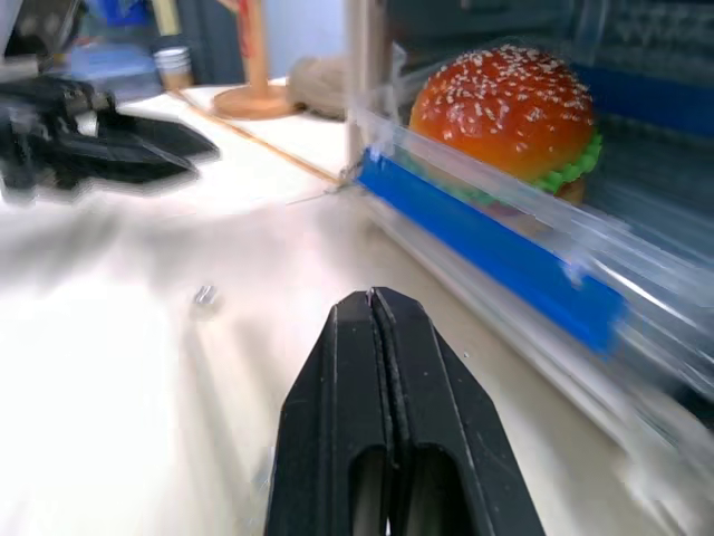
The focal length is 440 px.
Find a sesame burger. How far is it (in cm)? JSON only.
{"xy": [508, 112], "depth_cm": 20.9}
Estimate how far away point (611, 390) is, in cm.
15.0
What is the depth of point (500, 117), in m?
0.209
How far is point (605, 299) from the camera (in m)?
0.140
